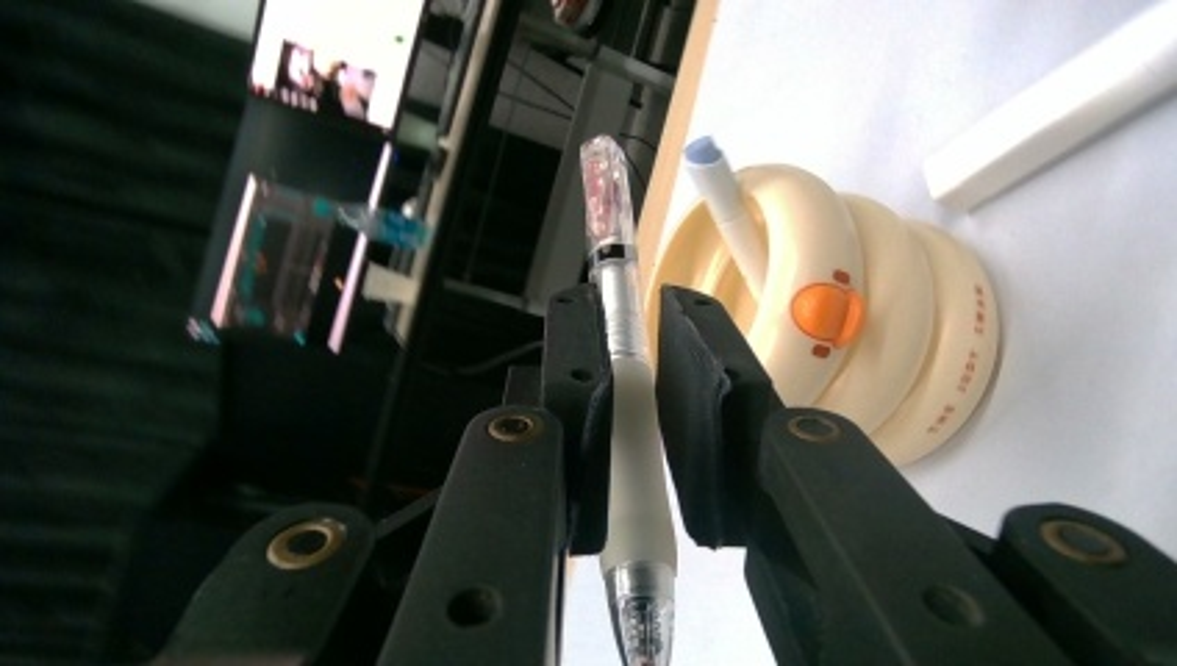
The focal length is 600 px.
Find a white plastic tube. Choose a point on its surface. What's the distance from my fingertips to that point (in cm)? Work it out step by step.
Where the fingertips would meet: at (643, 368), depth ≈ 11.2 cm
White plastic tube: at (1117, 76), depth ≈ 17.8 cm
Forward = object depth − fingertip depth = 17.8 − 11.2 = 6.6 cm
Right of the fingertips ≈ 14.8 cm
Down from the fingertips ≈ -8.3 cm
Total distance = √(forward² + right² + down²) = √(6.6² + 14.8² + (-8.3)²) = 18.2 cm
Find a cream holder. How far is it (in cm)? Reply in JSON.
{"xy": [873, 326], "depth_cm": 18.5}
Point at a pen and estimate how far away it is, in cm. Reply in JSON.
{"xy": [639, 559], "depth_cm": 8.9}
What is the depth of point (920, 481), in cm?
22.7
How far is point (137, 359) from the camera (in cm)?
180.3
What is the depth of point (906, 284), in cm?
18.9
